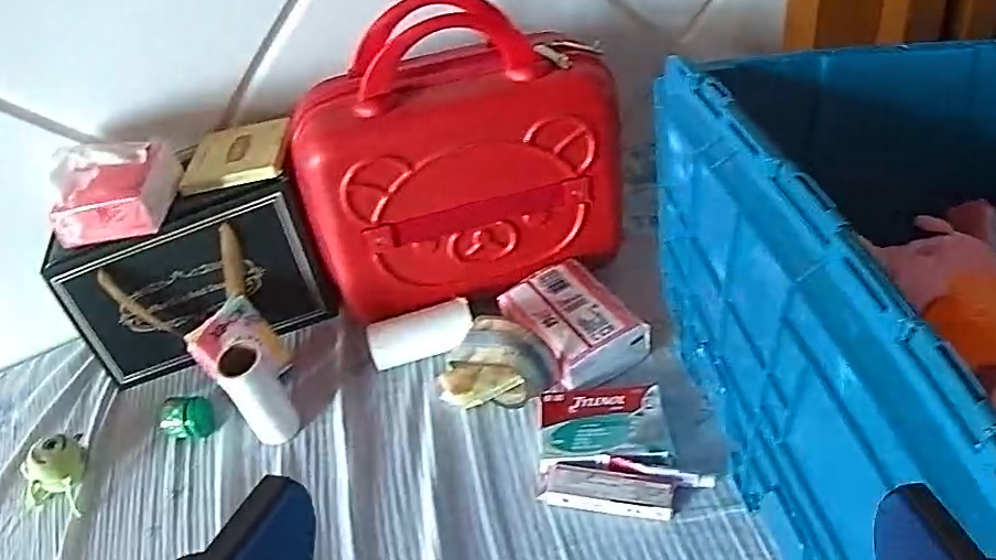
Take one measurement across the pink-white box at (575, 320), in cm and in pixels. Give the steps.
Physical span ≈ 12.6 cm
Edge pixels: (538, 273), (620, 376)
Span in pixels = sqrt((620 - 538)^2 + (376 - 273)^2) = 132 px
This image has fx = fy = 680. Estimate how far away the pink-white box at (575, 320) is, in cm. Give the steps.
Distance = focal length * physical span / span in pixels = 680 * 12.6 / 132 = 64.9 cm
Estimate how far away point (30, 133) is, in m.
0.523
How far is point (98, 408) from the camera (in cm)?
60.2
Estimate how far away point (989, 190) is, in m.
0.582
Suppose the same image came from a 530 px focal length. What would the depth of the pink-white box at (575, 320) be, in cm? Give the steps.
Distance = focal length * physical span / span in pixels = 530 * 12.6 / 132 = 50.6 cm
